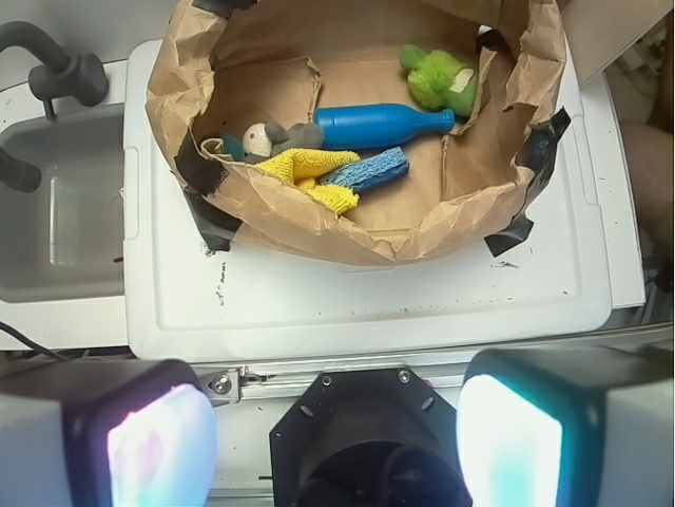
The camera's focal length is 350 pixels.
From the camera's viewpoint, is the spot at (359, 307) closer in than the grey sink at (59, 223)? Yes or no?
yes

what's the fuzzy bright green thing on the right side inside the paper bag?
it looks like a small green plush toy.

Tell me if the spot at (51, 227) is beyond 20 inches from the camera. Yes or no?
no

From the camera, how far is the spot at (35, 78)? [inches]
I'd estimate 11.5 inches.

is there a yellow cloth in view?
yes, there is

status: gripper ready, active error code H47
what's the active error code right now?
it's H47

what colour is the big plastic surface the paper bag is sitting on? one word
white

